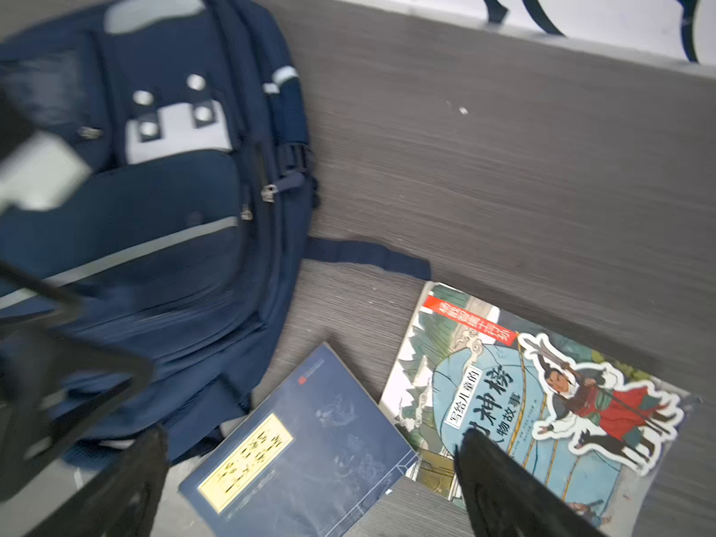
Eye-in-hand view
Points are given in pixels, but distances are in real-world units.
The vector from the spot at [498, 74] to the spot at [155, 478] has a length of 463 millimetres.
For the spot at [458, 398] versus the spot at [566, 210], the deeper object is the spot at [566, 210].
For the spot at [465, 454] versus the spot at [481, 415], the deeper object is the spot at [481, 415].
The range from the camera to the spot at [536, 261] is 342 millimetres.
